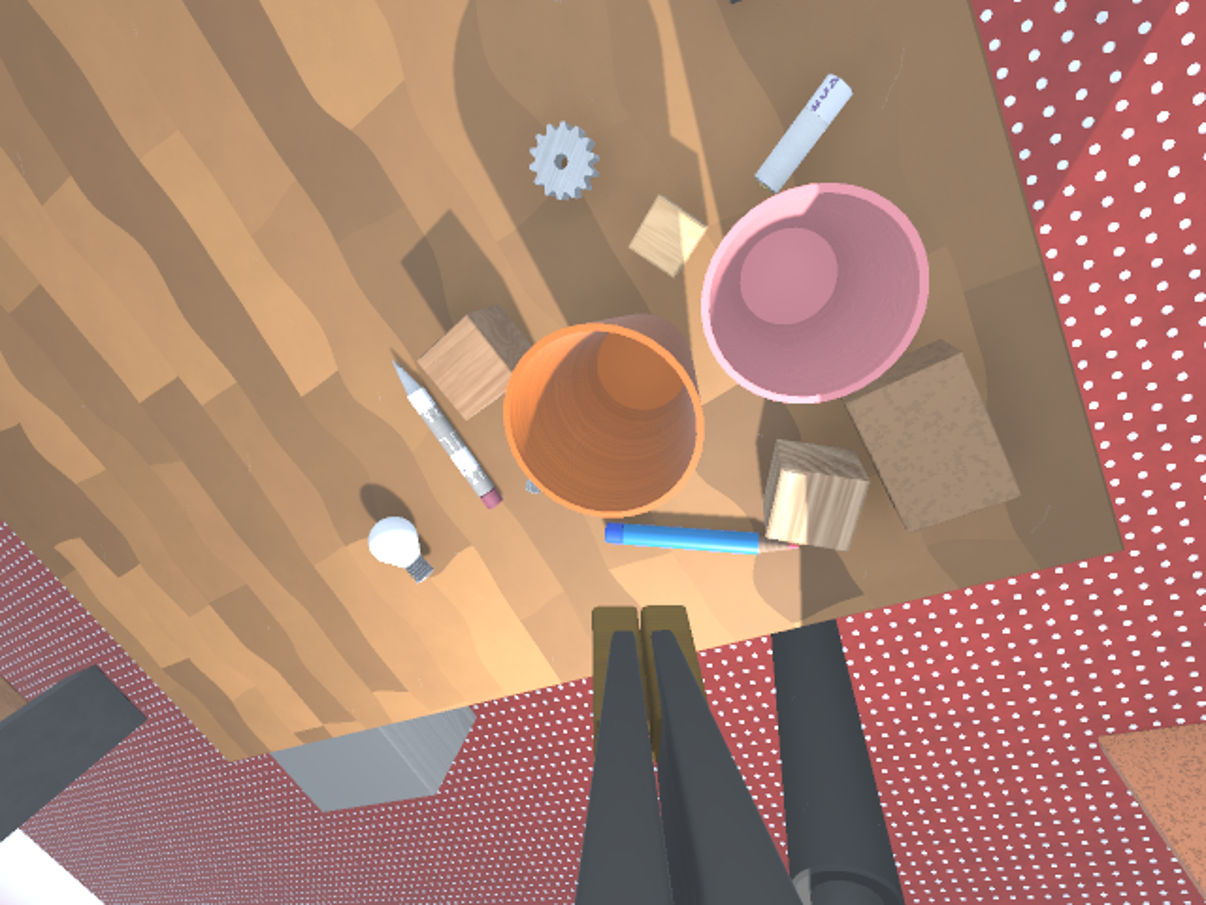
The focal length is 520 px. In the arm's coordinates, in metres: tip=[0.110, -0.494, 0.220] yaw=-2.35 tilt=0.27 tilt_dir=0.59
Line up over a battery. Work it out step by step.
Battery: at (803, 132)
Spot straight below the gripper: (692, 410)
Error right in the image ≈ 0.039 m
Error up in the image ≈ 0.120 m
Image right, in the arm's axes = (cos(yaw), sin(yaw)) = (cos(-2.35), sin(-2.35)) = (-0.703, -0.711)
Image up, in the arm's axes = (-sin(yaw), cos(yaw)) = (0.711, -0.703)
Move = error right · image right + error up · image up = 0.039 · (-0.703, -0.711) + 0.120 · (0.711, -0.703) = (0.058, -0.112) m
Goal = tip + move = (0.110, -0.494) + (0.058, -0.112) = (0.168, -0.606) m
Length of the move = √(0.058² + (-0.112)²) = 0.126 m
Lined up before moving (within 0.02 m)? 0.126 ≥ 0.02, so no
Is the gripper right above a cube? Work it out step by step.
Cube: at (814, 494)
Spot straight below the gripper: (692, 410)
Error right in the image ≈ 0.067 m
Error up in the image ≈ -0.052 m
Image right, in the arm's axes = (cos(yaw), sin(yaw)) = (cos(-2.35), sin(-2.35)) = (-0.703, -0.711)
Image up, in the arm's axes = (-sin(yaw), cos(yaw)) = (0.711, -0.703)
Move = error right · image right + error up · image up = 0.067 · (-0.703, -0.711) + (-0.052) · (0.711, -0.703) = (-0.084, -0.011) m
Goal = tip + move = (0.110, -0.494) + (-0.084, -0.011) = (0.026, -0.505) m
Length of the move = √((-0.084)² + (-0.011)²) = 0.085 m
Lined up (within 0.02 m)? 0.085 ≥ 0.02, so no
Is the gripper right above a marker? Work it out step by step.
Marker: at (692, 538)
Spot straight below the gripper: (692, 410)
Error right in the image ≈ 0.003 m
Error up in the image ≈ -0.110 m
Image right, in the arm's axes = (cos(yaw), sin(yaw)) = (cos(-2.35), sin(-2.35)) = (-0.703, -0.711)
Image up, in the arm's axes = (-sin(yaw), cos(yaw)) = (0.711, -0.703)
Move = error right · image right + error up · image up = 0.003 · (-0.703, -0.711) + (-0.110) · (0.711, -0.703) = (-0.080, 0.075) m
Goal = tip + move = (0.110, -0.494) + (-0.080, 0.075) = (0.030, -0.419) m
Length of the move = √((-0.080)² + 0.075²) = 0.110 m
Lined up (within 0.02 m)? 0.110 ≥ 0.02, so no
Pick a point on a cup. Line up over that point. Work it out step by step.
Cup: at (607, 415)
Spot straight below the gripper: (692, 410)
Error right in the image ≈ -0.052 m
Error up in the image ≈ -0.024 m
Image right, in the arm's axes = (cos(yaw), sin(yaw)) = (cos(-2.35), sin(-2.35)) = (-0.703, -0.711)
Image up, in the arm's axes = (-sin(yaw), cos(yaw)) = (0.711, -0.703)
Move = error right · image right + error up · image up = -0.052 · (-0.703, -0.711) + (-0.024) · (0.711, -0.703) = (0.019, 0.054) m
Goal = tip + move = (0.110, -0.494) + (0.019, 0.054) = (0.129, -0.440) m
Length of the move = √(0.019² + 0.054²) = 0.057 m
Lined up before moving (within 0.02 m)? 0.057 ≥ 0.02, so no
